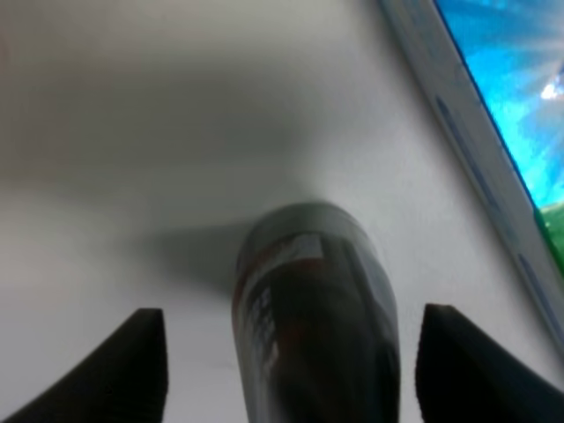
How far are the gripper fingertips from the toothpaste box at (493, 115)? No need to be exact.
7 cm.

